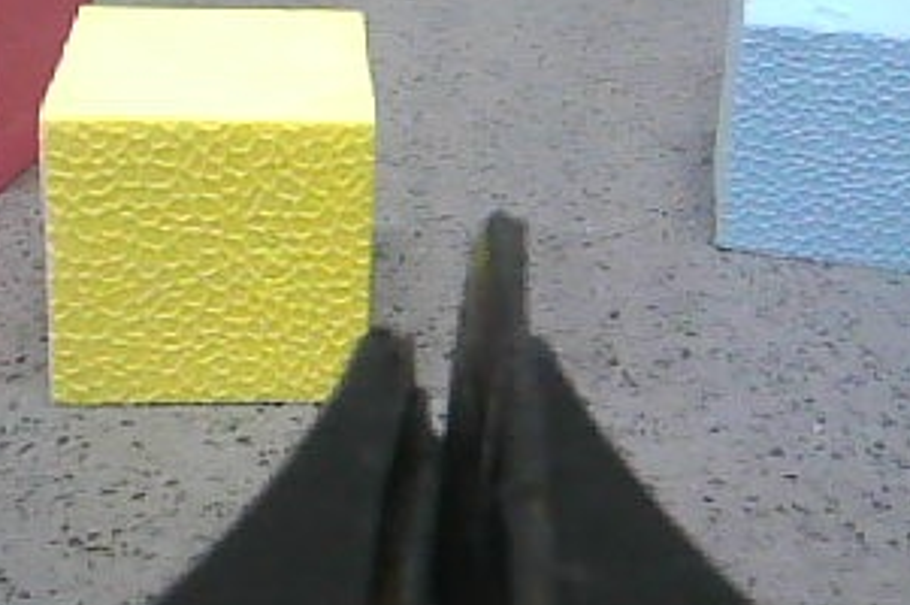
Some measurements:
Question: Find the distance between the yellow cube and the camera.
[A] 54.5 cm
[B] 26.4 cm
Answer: B

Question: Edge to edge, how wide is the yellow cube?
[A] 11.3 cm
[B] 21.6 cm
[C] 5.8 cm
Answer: C

